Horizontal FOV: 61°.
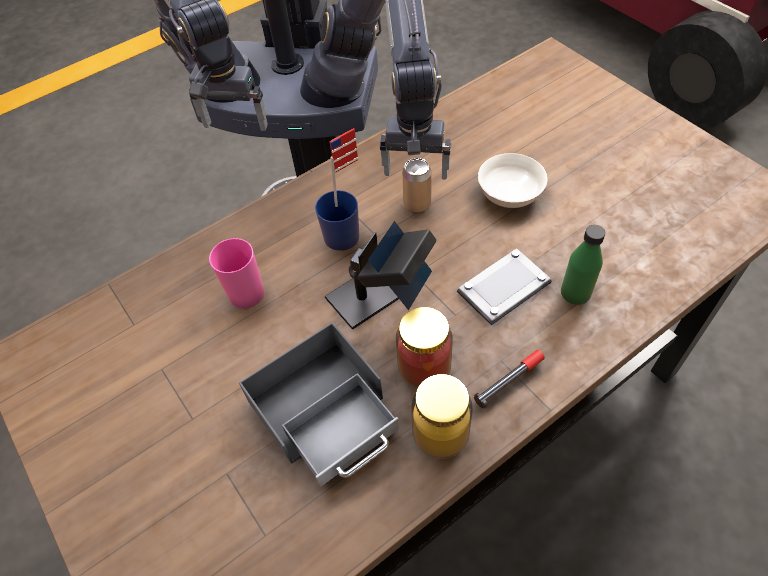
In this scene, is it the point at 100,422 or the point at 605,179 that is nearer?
the point at 100,422

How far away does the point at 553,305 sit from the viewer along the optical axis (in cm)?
128.3

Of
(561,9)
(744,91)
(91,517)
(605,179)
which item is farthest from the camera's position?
(561,9)

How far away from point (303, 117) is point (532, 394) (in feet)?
3.00

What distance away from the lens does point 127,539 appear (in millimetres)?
1065

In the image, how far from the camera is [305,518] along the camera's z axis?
106.9 centimetres

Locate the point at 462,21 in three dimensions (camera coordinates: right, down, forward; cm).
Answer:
(40.7, -138.2, 336.0)

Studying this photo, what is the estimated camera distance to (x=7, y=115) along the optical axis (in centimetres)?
311.8

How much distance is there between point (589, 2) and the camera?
339.6cm

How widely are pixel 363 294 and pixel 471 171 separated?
0.43 metres

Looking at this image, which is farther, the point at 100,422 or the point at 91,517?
the point at 100,422

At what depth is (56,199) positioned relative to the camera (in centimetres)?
277.1

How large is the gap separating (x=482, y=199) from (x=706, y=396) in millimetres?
1174

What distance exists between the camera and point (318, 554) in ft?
3.40

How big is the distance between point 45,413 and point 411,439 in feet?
2.24

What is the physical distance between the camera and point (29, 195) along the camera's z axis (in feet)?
9.17

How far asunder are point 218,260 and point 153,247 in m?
1.45

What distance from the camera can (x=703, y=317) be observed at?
5.943 feet

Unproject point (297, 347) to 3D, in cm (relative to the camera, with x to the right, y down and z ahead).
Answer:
(-15.6, 10.7, 117.1)

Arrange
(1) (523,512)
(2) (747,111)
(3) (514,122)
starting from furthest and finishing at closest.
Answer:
(2) (747,111) → (1) (523,512) → (3) (514,122)

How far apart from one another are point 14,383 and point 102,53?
8.672 ft

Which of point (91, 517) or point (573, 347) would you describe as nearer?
point (91, 517)

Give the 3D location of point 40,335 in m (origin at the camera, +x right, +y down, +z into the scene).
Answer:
(-0.693, 0.096, 1.308)
